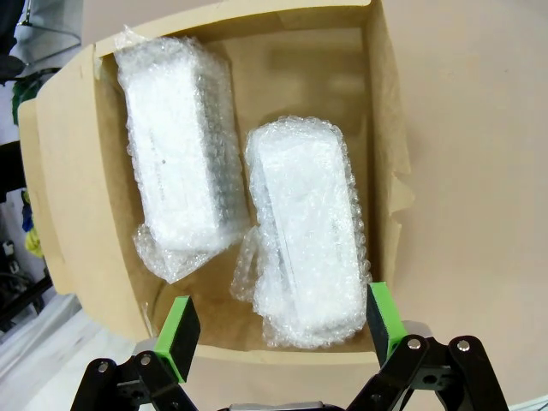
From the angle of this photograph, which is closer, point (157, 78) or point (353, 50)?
point (157, 78)

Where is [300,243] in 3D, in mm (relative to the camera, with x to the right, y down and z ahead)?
(15, 20, 185)

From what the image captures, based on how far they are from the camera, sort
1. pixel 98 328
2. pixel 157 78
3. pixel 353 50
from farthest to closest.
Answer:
pixel 98 328
pixel 353 50
pixel 157 78

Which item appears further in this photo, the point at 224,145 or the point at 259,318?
the point at 259,318

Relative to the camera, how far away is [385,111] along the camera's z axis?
0.17 metres

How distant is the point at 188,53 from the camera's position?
0.17m

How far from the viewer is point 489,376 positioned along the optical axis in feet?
0.23

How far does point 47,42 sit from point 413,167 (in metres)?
1.83

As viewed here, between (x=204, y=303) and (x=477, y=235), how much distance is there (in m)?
0.27

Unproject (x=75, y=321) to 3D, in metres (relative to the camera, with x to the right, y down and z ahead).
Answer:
(-1.031, 0.571, 1.297)

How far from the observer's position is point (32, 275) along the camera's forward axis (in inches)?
65.05

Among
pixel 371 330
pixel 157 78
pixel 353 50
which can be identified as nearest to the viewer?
pixel 371 330

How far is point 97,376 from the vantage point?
0.08 m

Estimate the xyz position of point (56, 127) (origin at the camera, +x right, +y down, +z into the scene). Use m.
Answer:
(-0.192, -0.073, 0.218)

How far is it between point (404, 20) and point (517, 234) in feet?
0.72

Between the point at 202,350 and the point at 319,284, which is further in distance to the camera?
the point at 202,350

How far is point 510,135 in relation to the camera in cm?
21.2

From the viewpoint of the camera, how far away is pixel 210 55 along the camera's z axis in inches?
7.77

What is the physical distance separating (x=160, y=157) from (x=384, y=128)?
0.14 m

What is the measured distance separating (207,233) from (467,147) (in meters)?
0.22

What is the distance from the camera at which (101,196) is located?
0.654 feet

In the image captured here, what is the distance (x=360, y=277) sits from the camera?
19.5cm

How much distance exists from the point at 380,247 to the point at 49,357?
4.915 ft
